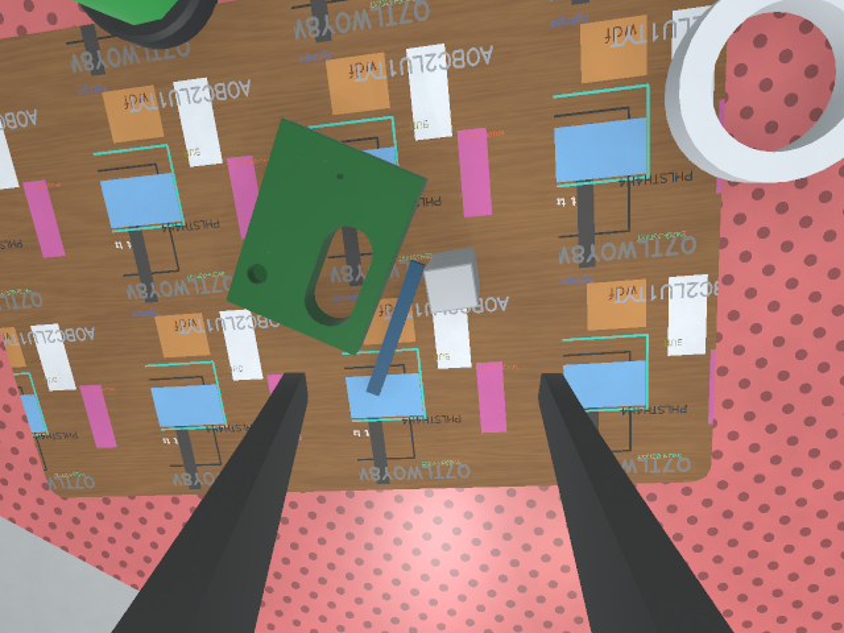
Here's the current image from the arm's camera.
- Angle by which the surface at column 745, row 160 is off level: 0°
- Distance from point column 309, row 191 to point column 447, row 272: 0.11 m
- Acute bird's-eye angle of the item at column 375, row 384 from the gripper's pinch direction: 71°
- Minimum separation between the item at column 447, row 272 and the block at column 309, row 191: 0.02 m
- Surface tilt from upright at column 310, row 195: 90°
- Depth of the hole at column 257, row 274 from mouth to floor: 0.01 m
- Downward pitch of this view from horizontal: 74°
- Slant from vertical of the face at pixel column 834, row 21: 0°
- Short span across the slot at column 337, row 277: 0.03 m
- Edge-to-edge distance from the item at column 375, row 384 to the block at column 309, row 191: 0.01 m
